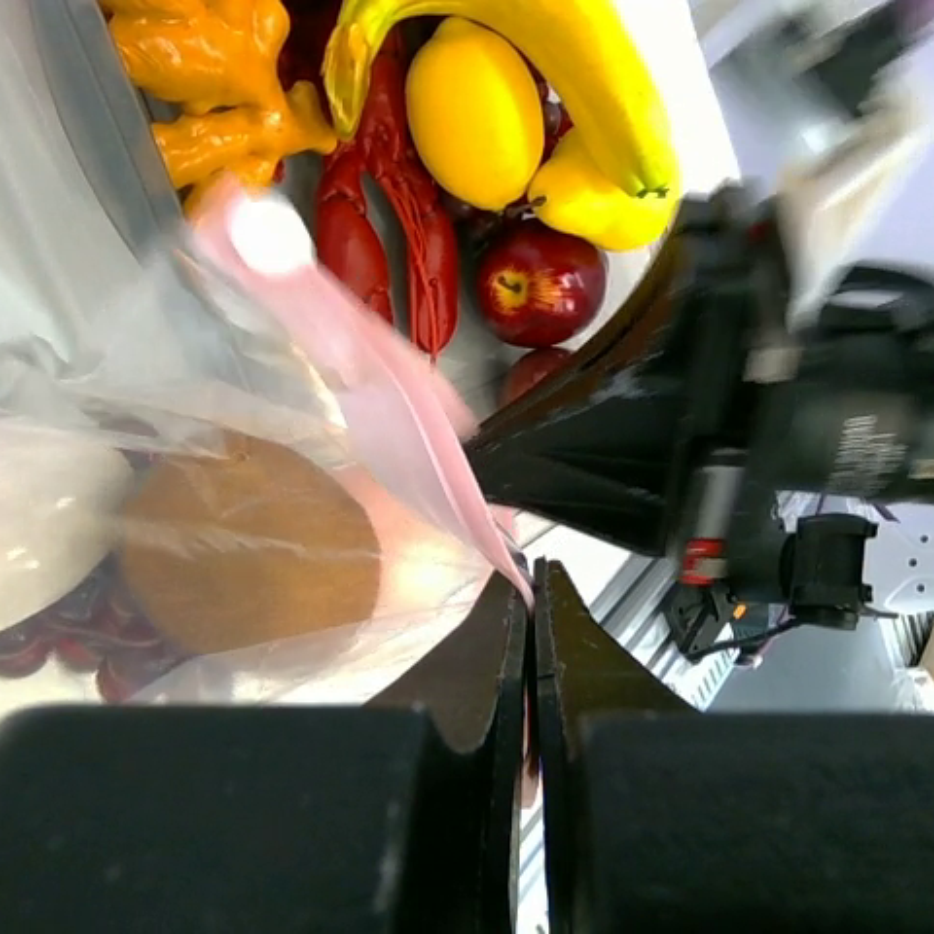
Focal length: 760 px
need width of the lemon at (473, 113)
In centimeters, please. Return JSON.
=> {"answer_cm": 7.6}
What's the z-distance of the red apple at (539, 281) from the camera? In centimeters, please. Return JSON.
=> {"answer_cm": 42.8}
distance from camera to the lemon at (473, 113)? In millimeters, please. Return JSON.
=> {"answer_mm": 365}
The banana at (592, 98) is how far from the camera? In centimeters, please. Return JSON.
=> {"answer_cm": 34.9}
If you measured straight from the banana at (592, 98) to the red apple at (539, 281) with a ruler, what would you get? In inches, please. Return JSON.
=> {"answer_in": 4.2}
